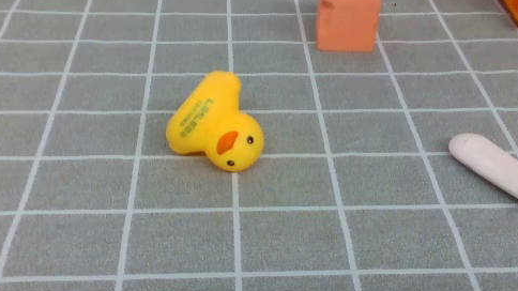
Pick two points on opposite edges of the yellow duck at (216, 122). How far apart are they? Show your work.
Real span ~ 4.3 cm
Endpoints: (188, 99), (258, 158)
Span in the image = sqrt((258 - 188)**2 + (158 - 99)**2) = 92 px
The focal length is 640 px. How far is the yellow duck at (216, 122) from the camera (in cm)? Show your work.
Distance = focal length * real span / span in the image = 640 * 4.3 / 92 = 29.9 cm
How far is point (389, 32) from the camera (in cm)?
42.0
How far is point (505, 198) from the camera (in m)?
0.303
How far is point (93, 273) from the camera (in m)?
0.262
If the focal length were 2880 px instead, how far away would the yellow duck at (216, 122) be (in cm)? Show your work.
Distance = focal length * real span / span in the image = 2880 * 4.3 / 92 = 134.6 cm
